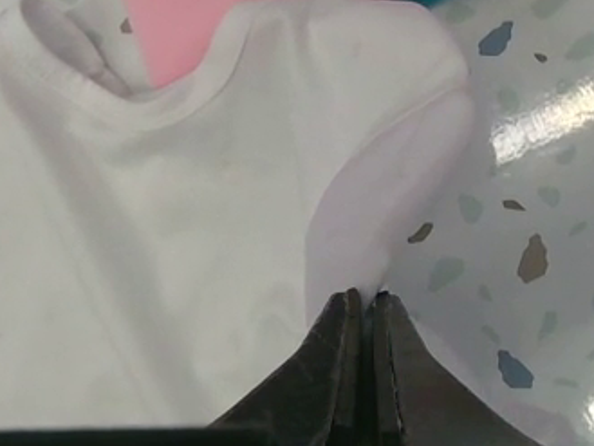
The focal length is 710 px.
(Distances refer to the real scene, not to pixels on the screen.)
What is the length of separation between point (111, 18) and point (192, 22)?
0.074 meters

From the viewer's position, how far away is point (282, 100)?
297 mm

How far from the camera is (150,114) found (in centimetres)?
32.7

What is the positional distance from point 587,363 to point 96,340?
0.237m

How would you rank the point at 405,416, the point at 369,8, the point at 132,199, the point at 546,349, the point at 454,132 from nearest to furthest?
the point at 405,416
the point at 454,132
the point at 369,8
the point at 546,349
the point at 132,199

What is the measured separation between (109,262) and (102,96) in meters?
0.079

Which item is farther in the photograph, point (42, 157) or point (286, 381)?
point (42, 157)

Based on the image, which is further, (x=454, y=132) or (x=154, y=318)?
(x=154, y=318)

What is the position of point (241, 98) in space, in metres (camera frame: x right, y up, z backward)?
(-0.023, 0.053, -0.309)

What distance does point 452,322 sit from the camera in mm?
333

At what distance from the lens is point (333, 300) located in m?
0.138

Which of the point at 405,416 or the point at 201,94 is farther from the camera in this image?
the point at 201,94

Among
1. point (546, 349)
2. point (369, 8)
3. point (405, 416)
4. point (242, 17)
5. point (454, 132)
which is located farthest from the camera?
point (546, 349)

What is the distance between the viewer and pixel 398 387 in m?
0.092

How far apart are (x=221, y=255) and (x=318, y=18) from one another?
0.121m

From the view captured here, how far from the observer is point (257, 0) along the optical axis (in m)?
0.301

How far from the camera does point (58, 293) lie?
0.367 meters

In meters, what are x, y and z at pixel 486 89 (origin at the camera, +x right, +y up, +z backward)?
(0.089, 0.062, -0.325)

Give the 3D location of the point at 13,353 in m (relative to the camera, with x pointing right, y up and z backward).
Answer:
(-0.145, -0.067, -0.382)

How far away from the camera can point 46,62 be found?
1.120 feet

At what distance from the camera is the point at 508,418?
32.7 centimetres

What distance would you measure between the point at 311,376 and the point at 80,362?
11.66 inches

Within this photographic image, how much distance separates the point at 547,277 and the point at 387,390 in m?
0.249
